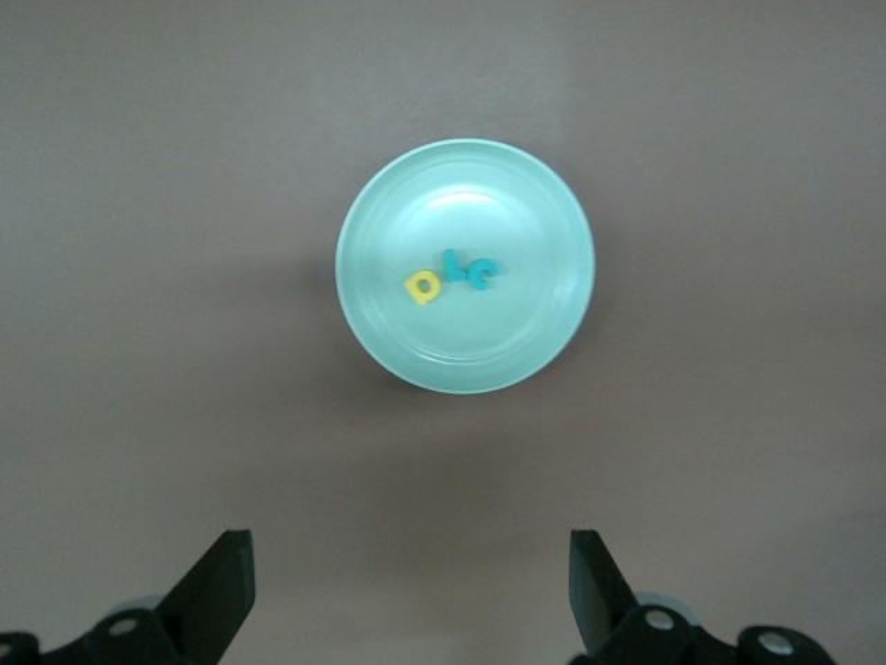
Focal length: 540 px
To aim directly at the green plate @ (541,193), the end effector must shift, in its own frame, up.
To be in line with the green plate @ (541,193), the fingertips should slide 82 millimetres right.
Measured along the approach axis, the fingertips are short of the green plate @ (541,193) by 261 millimetres.
